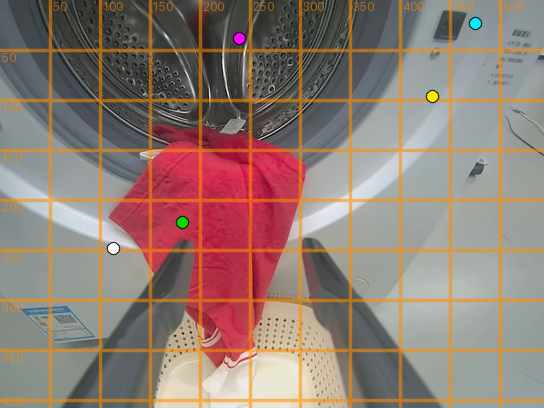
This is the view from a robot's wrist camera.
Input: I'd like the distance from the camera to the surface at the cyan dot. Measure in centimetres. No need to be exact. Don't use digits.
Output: twenty-two centimetres
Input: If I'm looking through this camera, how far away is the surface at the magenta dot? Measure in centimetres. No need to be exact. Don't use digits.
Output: forty-four centimetres
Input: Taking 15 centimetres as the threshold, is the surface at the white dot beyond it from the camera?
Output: yes
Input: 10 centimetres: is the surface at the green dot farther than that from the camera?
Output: yes
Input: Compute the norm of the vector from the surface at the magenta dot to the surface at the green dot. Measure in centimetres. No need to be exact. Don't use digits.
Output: thirty-five centimetres
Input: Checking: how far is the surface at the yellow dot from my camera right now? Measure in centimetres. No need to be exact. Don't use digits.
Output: twenty-five centimetres
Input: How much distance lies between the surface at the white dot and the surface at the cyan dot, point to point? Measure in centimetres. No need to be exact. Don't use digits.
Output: thirty-seven centimetres
